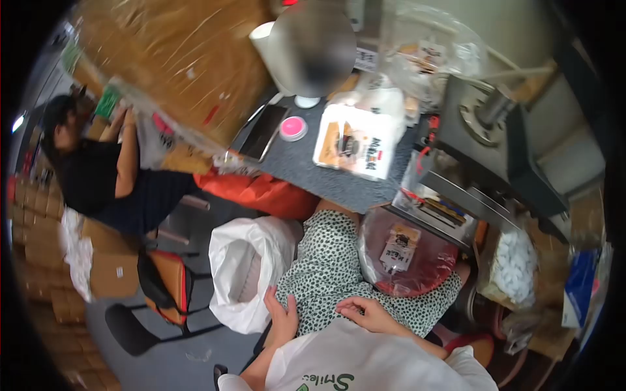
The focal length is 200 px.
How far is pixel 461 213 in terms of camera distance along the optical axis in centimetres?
30.9

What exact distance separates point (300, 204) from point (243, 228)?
32.9cm

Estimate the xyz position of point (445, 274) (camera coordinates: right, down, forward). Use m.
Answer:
(0.388, 0.233, 0.467)

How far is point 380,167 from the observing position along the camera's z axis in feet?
1.289

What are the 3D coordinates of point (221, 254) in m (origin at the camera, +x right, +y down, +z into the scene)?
(-0.328, 0.205, 0.631)

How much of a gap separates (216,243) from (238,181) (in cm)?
22.6

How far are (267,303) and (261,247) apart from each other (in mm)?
231

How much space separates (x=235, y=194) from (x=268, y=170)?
0.256m

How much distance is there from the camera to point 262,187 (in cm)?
62.8

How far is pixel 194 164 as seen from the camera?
1.568 ft

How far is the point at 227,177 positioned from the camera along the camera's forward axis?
2.059ft

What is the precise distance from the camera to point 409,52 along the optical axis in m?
0.471

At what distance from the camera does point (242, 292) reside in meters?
0.774

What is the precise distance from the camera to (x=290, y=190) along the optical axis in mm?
692

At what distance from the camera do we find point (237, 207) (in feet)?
3.825

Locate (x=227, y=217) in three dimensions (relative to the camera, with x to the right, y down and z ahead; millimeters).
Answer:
(-548, 135, 1179)
